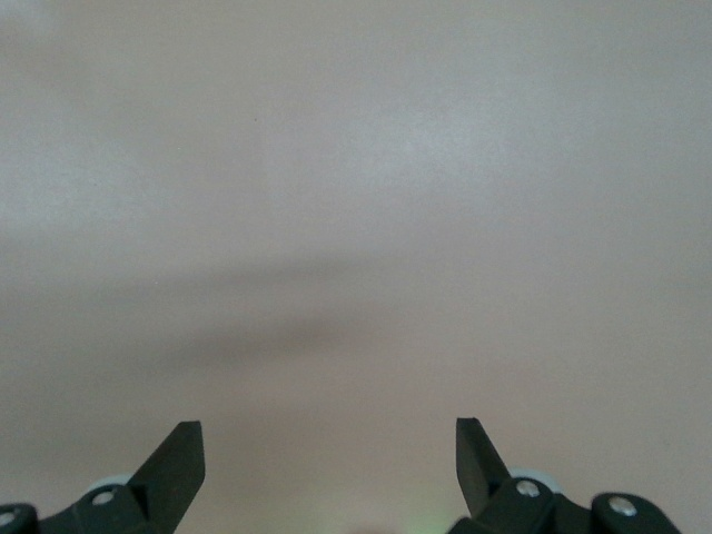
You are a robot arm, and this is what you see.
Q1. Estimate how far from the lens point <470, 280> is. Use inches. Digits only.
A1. 24.4

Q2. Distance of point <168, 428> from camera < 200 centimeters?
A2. Yep.

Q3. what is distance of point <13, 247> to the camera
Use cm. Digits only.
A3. 62.1

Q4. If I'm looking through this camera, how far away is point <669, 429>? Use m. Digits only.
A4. 0.655

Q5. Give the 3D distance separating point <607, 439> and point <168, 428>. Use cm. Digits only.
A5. 68.2

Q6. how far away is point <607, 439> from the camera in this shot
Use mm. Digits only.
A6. 660

